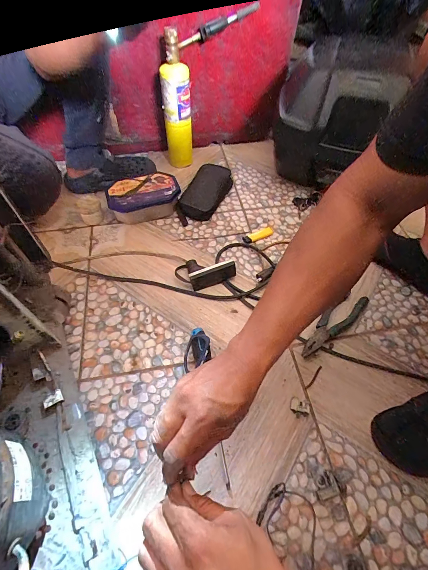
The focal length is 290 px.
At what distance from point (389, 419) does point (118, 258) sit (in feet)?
2.09

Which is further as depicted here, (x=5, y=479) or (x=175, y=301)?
(x=175, y=301)

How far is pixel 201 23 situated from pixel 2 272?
723 millimetres

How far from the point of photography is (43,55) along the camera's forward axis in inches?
26.84

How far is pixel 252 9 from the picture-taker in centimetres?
66.9

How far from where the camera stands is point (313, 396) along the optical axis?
518 mm

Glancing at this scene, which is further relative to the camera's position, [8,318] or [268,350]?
[8,318]

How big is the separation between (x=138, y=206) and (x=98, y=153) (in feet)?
0.68

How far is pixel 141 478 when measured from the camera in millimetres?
437

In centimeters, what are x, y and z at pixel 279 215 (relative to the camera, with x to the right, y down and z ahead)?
(17.8, -19.0, 78.0)

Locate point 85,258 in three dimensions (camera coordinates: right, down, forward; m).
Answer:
(-0.305, -0.064, 0.678)

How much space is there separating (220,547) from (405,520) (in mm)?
357

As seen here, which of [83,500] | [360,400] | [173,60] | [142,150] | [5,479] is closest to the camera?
[5,479]

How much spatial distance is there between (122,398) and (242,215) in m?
0.54

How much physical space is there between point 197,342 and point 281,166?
64.2 centimetres

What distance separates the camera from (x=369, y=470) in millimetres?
452

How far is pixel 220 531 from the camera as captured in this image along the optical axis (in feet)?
0.79

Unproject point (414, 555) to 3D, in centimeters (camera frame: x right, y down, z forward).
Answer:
(27.7, 37.5, 39.6)

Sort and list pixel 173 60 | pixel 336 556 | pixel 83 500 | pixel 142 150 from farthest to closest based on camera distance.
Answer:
pixel 142 150
pixel 173 60
pixel 336 556
pixel 83 500

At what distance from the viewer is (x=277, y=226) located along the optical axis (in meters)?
0.76

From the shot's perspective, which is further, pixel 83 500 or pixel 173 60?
pixel 173 60

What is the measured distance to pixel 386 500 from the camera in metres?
0.43

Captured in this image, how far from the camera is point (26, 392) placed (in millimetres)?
410
